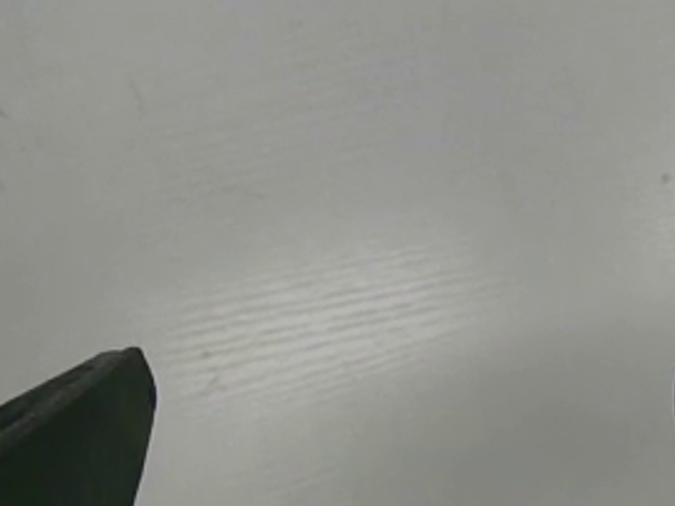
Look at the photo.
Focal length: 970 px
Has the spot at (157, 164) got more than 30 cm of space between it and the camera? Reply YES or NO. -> YES
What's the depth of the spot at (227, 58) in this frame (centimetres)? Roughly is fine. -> approx. 39 cm
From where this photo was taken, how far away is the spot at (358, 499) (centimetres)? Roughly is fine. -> approx. 36 cm
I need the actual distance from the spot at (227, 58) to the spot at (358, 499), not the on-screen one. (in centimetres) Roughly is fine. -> approx. 18 cm
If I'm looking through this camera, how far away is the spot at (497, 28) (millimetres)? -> approx. 378 mm
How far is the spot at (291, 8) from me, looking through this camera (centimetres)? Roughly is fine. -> approx. 39 cm
